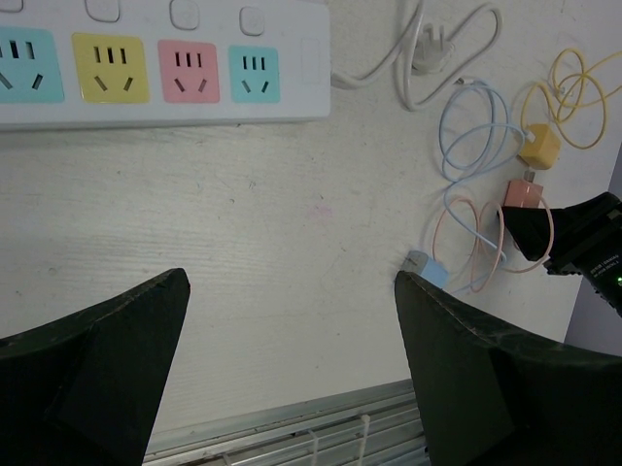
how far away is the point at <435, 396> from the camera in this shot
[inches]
About 4.1 in.
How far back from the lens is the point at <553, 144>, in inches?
18.1 in from the camera.
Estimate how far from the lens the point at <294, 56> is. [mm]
It's roughly 256 mm from the lens.
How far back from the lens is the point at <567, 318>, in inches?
26.1 in.
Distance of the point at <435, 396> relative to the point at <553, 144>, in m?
Best guess: 0.470 m.
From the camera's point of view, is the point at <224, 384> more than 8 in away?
yes
